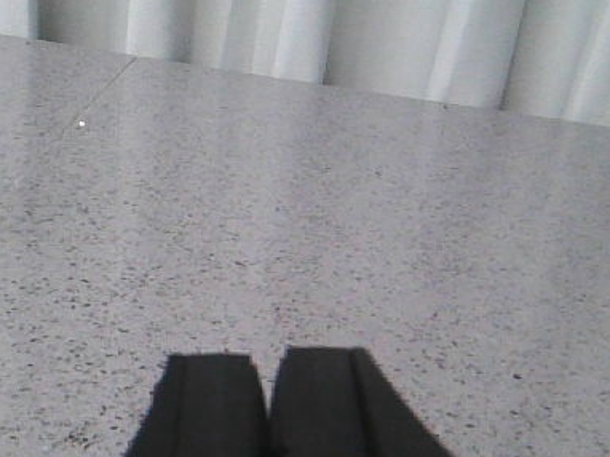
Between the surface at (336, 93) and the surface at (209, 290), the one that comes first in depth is the surface at (209, 290).
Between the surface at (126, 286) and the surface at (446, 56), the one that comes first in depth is the surface at (126, 286).
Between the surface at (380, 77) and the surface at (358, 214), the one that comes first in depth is the surface at (358, 214).
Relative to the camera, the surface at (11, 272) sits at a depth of 0.321 meters.
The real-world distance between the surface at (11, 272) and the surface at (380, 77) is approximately 0.449 meters.
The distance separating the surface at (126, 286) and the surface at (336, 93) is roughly 0.385 meters.
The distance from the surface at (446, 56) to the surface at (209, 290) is 0.417 meters.
